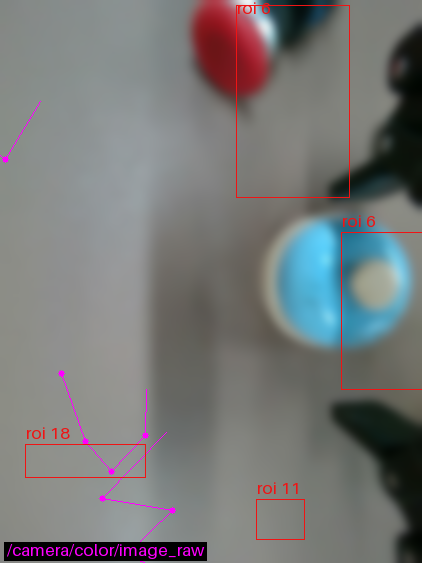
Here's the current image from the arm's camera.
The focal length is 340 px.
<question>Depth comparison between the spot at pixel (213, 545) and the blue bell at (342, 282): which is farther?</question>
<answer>the spot at pixel (213, 545)</answer>
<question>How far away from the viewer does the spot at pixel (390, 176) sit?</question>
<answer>approximately 4.5 inches</answer>
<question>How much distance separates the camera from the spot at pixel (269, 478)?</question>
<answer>approximately 6.6 inches</answer>
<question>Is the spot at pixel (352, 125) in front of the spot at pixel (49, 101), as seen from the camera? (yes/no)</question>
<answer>no</answer>
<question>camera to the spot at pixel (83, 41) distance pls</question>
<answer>approximately 5.7 inches</answer>
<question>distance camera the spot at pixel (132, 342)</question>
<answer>approximately 6.0 inches</answer>
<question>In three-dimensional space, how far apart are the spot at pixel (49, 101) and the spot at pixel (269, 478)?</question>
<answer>approximately 7.9 inches</answer>
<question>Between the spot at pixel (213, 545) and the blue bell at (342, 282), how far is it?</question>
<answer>approximately 5.5 inches</answer>
